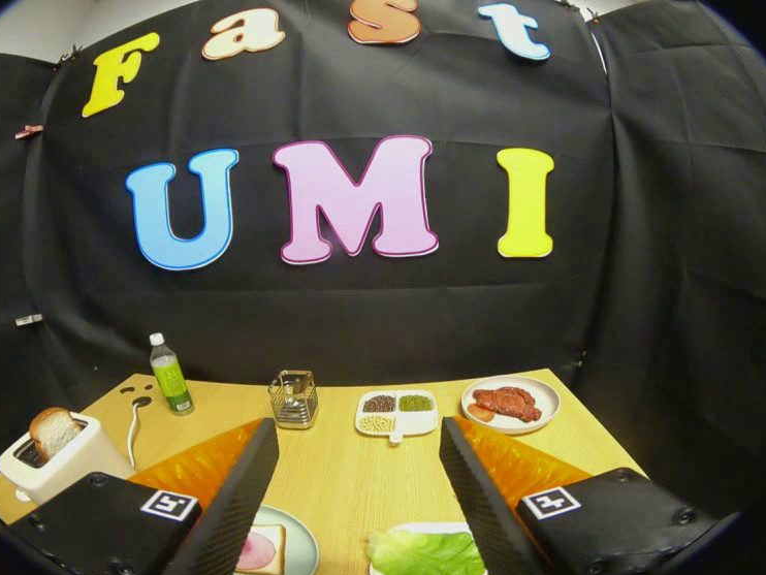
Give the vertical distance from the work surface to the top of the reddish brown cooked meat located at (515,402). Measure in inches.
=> ~1.9 inches
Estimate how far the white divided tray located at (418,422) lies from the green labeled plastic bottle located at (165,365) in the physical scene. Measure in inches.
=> ~20.9 inches
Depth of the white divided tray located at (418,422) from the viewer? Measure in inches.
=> ~22.8 inches
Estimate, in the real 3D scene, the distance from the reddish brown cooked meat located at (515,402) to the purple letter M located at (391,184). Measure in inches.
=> ~23.2 inches
